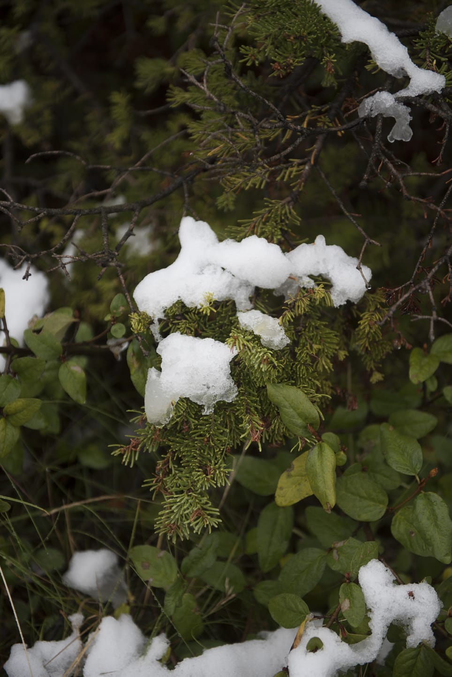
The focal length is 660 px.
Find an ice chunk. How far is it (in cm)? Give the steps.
Position in the image: (189, 376)
Opposite edges: (144, 404), (235, 349)
Span in the image = √((235 - 144)² + (404 - 349)²) = 106 px
Real span ≈ 6.0 cm
Distance = focal length · real span / span in the image = 660 · 6.0 / 106 = 37.4 cm
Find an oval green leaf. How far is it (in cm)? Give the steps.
Position in the image: (322, 474)
Opposite edges: (319, 443), (327, 511)
Span in the image = √((327 - 319)² + (511 - 443)²) = 68 px
Real span ≈ 3.9 cm
Distance = focal length · real span / span in the image = 660 · 3.9 / 68 = 37.9 cm
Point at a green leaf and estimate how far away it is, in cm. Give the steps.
Position in the image: (273, 535)
Opposite edges: (264, 571), (279, 506)
Span in the image = √((279 - 264)² + (571 - 506)²) = 67 px
Real span ≈ 4.6 cm
Distance = focal length · real span / span in the image = 660 · 4.6 / 67 = 45.3 cm
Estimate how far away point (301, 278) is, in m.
0.401
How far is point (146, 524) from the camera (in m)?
0.531
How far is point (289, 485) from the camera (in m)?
0.406
